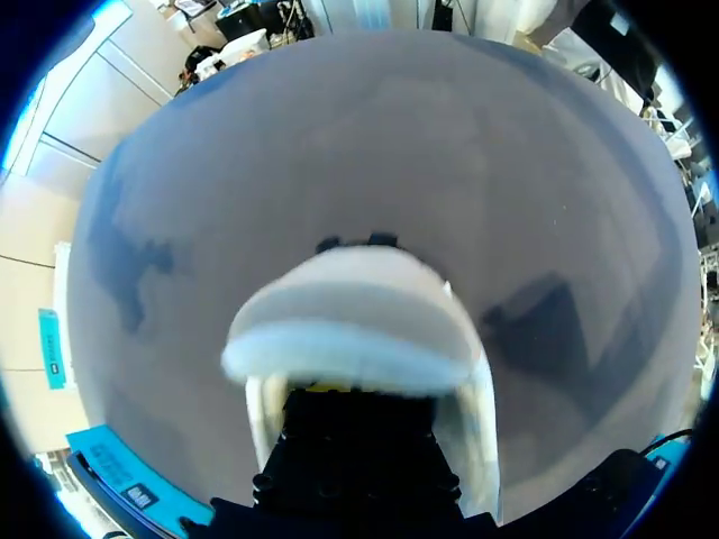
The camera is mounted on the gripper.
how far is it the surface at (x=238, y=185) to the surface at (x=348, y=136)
0.101 m

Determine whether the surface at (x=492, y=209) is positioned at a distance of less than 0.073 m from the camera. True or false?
False

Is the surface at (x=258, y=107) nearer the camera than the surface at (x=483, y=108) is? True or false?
False

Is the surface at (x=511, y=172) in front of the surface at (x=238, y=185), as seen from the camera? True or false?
True

